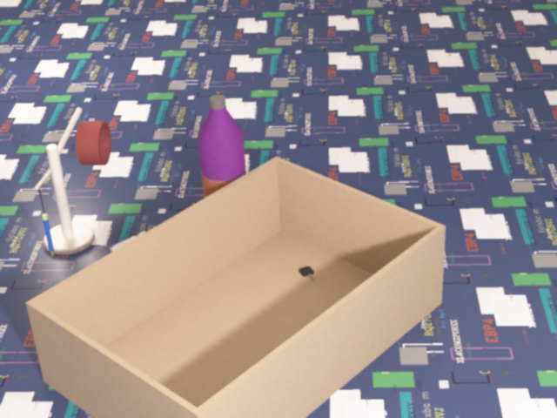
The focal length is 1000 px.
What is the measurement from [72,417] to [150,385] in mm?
258

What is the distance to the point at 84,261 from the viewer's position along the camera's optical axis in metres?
2.00

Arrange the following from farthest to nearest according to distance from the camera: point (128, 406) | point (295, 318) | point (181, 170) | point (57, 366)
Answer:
point (181, 170) > point (295, 318) > point (57, 366) > point (128, 406)

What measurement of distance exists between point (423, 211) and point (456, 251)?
157 millimetres

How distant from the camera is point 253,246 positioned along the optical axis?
200.4cm

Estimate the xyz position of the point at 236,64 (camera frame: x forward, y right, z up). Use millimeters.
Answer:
(2764, -117, 398)

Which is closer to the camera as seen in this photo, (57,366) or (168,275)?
(57,366)

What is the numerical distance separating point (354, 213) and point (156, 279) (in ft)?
1.27

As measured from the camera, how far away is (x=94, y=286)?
1704mm

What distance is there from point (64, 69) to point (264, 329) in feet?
4.28

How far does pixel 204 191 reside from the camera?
1976 millimetres

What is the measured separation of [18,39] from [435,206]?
150.2 centimetres

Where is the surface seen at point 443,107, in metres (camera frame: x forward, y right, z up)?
(2.490, 0.411, 0.252)

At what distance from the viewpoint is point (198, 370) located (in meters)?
1.71

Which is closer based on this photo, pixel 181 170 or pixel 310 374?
pixel 310 374

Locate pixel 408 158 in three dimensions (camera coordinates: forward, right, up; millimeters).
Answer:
(2287, 298, 116)

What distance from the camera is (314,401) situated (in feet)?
5.28

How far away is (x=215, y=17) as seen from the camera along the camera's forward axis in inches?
120.61

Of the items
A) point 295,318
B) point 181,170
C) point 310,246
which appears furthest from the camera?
point 181,170

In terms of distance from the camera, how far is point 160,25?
9.943 ft

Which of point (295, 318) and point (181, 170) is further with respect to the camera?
point (181, 170)

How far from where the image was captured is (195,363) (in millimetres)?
1721

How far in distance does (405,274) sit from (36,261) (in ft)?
2.52
